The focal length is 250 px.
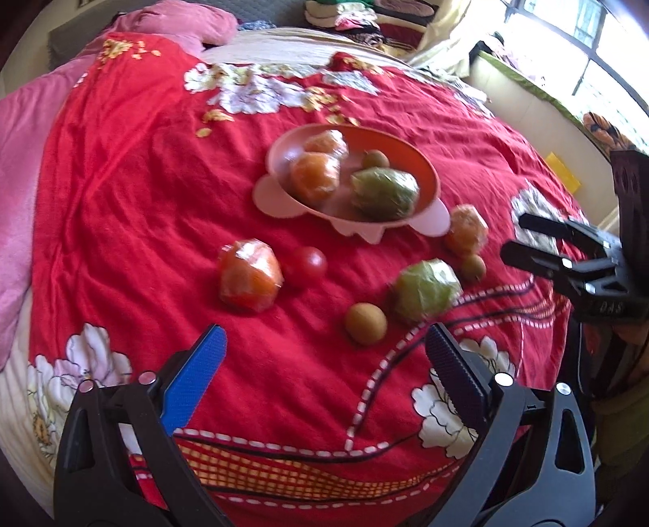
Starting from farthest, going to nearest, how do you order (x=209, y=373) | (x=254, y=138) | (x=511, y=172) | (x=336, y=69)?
(x=336, y=69), (x=511, y=172), (x=254, y=138), (x=209, y=373)

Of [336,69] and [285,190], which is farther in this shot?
[336,69]

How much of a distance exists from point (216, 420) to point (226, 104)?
0.346 metres

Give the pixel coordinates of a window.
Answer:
(588, 45)

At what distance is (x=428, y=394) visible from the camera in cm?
13.2

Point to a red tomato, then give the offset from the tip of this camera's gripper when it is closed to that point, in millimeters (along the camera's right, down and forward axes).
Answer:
[305, 262], offset (-11, -33, 24)

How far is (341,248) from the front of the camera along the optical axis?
17.8 centimetres

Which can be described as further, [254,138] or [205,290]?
[254,138]

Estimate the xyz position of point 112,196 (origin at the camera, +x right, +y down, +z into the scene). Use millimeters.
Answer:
(-204, -61, 172)

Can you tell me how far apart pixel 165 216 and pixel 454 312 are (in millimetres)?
244

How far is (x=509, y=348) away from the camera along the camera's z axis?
0.151 metres

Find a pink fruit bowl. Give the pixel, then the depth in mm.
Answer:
(422,162), 226 mm

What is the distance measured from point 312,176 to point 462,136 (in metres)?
0.277

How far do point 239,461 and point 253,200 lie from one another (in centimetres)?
17.9

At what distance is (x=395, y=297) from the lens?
161 mm

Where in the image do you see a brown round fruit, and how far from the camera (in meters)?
(366, 329), 0.144 meters

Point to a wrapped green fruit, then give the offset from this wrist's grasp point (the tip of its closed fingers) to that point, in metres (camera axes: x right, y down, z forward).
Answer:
(426, 289), offset (0.063, -0.017, 0.013)

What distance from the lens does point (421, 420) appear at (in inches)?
4.77

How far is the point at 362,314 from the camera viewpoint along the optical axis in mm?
148

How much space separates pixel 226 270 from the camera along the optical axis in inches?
5.12

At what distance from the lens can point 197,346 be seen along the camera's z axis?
8.5cm

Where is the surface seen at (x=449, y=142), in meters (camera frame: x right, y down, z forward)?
(0.179, -0.168, 0.296)
